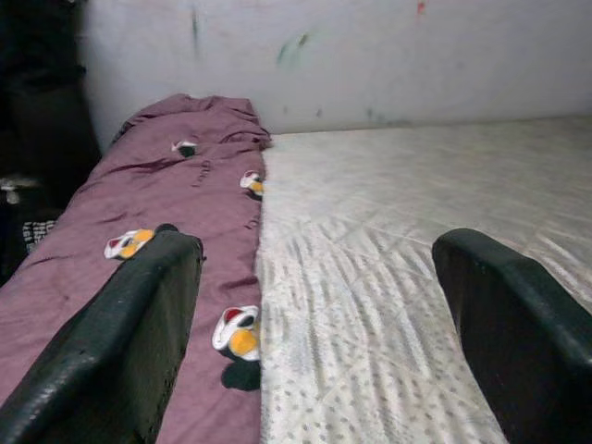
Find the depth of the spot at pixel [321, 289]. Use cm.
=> 61.3 cm
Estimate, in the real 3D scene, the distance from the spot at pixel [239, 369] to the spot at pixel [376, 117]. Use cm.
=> 111.1 cm
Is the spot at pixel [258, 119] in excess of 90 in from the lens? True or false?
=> false
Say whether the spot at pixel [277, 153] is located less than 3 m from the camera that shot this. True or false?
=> true
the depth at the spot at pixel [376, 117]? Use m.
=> 1.357 m
